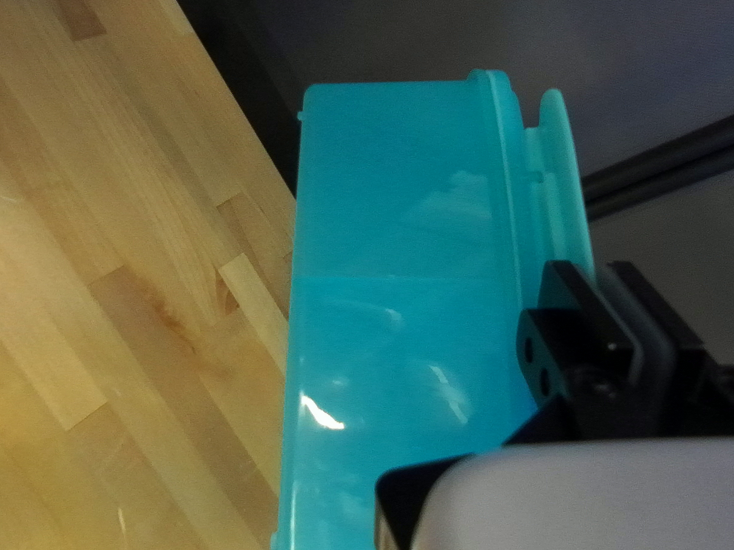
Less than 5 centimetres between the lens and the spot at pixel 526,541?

no

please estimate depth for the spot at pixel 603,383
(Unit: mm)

Estimated at 117 millimetres.

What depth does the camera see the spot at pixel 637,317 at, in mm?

It's 134 millimetres away.

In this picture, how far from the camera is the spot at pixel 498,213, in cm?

17.4 centimetres from the camera.

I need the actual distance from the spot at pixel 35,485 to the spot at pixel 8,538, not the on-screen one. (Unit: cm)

Somewhere around 2.7 centimetres.

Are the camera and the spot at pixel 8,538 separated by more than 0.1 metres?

yes

